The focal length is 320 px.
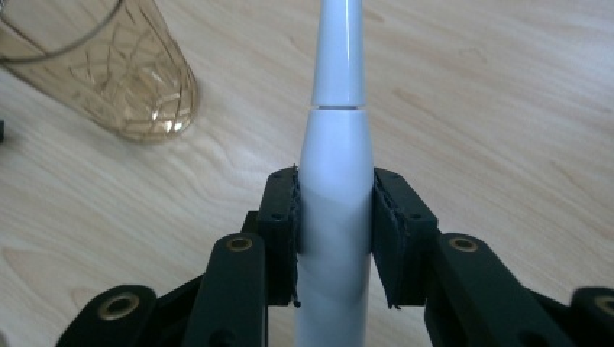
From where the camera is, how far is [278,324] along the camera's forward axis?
18.9cm

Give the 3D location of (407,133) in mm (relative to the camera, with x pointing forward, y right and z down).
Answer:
(222, 71, -28)

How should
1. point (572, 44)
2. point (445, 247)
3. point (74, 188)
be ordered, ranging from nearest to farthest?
point (445, 247) → point (74, 188) → point (572, 44)

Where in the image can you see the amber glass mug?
[109, 74]

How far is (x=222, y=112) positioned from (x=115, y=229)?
107 mm

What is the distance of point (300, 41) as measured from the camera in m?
0.24

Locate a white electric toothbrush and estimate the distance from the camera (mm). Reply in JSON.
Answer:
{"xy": [333, 145], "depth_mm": 87}

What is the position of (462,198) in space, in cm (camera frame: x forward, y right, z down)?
(20.9, 10.4, 1.7)

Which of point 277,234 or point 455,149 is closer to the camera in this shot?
point 277,234

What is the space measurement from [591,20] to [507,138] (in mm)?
126

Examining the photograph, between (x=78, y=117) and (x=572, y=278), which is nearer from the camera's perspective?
(x=572, y=278)

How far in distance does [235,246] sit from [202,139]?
168 millimetres

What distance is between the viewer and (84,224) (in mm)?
208

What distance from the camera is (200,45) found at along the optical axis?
246 mm

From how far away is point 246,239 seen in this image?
72 mm

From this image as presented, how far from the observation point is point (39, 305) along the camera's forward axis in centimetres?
19.4

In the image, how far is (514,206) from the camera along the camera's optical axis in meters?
0.21

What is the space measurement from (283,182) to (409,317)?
0.14m

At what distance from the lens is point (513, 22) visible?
0.807ft
